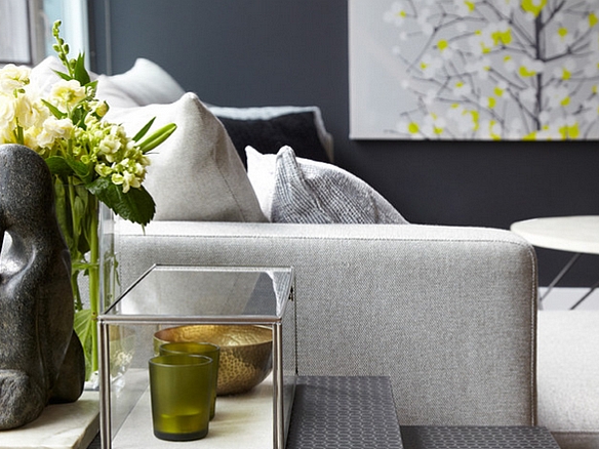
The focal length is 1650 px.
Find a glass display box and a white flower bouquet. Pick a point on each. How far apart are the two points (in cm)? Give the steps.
Glass display box: pixel (240, 368), depth ≈ 196.4 cm
White flower bouquet: pixel (74, 163), depth ≈ 207.1 cm
Offset in the image plane ≈ 33.6 cm
Depth offset = 207.1 - 196.4 = 10.7 cm
Total distance = √(offset in the image plane² + depth offset²) = √(33.6² + 10.7²) = 35.3 cm
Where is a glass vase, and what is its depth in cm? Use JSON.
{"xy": [88, 263], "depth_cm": 214.6}
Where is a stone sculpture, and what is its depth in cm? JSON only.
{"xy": [24, 290], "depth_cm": 196.6}
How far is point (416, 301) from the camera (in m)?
2.38
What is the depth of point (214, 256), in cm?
235.6
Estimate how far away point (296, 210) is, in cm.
258.5
